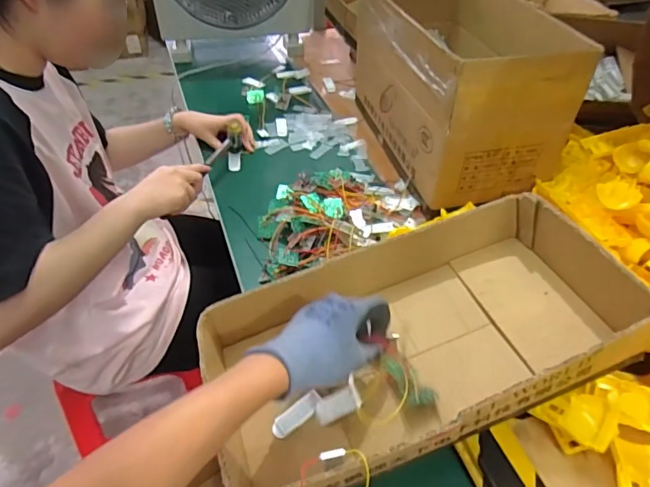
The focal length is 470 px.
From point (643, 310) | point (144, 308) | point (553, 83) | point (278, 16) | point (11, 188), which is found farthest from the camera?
point (278, 16)

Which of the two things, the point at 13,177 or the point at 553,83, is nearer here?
the point at 13,177

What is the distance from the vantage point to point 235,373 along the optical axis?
0.392m

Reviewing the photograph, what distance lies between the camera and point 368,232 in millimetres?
676

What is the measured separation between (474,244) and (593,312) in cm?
15.8

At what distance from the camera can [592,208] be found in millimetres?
667

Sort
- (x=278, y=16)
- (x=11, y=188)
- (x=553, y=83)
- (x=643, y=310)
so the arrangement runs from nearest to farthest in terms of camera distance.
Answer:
(x=643, y=310) → (x=11, y=188) → (x=553, y=83) → (x=278, y=16)

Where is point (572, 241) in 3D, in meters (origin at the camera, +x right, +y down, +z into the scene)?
(0.272, -0.002, 0.519)

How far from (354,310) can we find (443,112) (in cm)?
32.7

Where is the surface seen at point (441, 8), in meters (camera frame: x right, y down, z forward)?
(0.232, -0.469, 0.938)

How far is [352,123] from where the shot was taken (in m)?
0.961

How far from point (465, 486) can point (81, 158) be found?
0.722 metres

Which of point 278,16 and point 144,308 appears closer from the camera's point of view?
point 144,308

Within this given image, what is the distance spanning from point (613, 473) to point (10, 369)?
4.739 feet

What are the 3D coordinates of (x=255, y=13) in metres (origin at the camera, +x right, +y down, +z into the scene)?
(-0.177, -0.585, 1.196)

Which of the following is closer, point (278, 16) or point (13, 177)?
point (13, 177)

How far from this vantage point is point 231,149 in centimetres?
86.0

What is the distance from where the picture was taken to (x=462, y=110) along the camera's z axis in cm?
62.0

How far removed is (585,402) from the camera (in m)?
0.474

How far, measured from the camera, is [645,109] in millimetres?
822

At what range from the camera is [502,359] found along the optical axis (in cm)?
50.7

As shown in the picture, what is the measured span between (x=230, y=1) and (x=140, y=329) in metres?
0.828

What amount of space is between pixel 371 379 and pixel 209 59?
105.9cm
